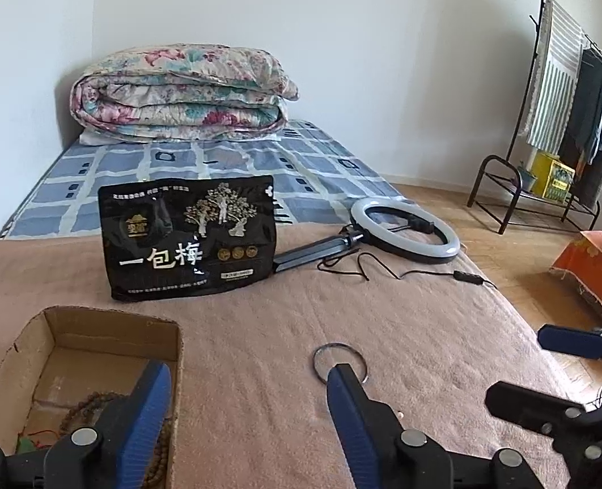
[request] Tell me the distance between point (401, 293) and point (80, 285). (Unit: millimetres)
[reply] approximately 494 mm
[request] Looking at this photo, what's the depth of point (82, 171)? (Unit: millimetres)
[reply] approximately 796 mm
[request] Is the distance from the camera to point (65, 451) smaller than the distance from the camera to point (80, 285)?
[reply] yes
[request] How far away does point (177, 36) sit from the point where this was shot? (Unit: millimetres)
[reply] approximately 1266 mm
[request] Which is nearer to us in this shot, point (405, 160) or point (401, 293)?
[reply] point (401, 293)
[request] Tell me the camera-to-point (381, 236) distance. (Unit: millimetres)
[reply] approximately 658 mm
